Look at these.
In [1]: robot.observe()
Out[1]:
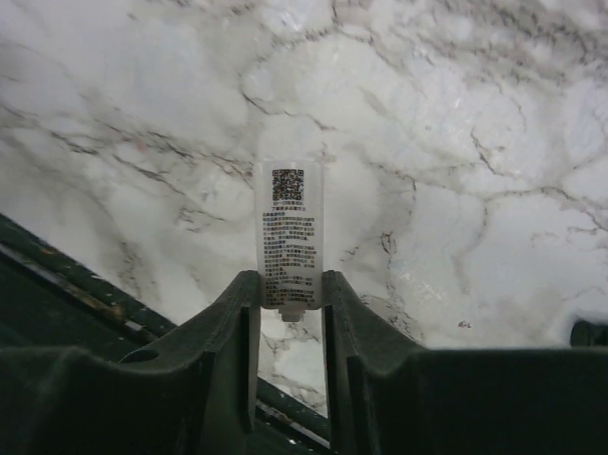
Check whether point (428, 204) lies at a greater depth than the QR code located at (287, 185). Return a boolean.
true
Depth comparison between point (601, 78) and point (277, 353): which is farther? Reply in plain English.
Point (277, 353), I'd say.
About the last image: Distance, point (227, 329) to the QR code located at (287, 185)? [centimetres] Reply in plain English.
Around 5.9 cm.
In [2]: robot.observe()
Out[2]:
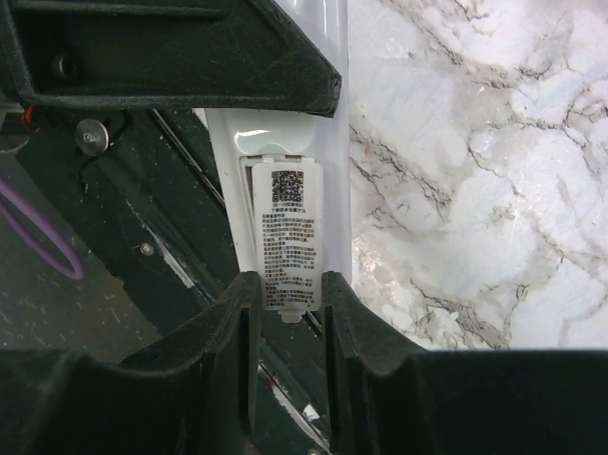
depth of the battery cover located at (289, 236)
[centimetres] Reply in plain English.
The depth is 13.9 cm.
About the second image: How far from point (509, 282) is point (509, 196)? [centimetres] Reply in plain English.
I'd say 6.5 cm.
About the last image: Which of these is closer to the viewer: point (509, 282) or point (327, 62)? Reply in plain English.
Point (327, 62), I think.
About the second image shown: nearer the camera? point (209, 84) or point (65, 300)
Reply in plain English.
That would be point (209, 84).
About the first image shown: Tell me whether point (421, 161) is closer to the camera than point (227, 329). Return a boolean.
false
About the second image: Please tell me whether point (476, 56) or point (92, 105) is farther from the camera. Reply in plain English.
Farther: point (476, 56)
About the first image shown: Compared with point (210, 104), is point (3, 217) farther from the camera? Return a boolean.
true
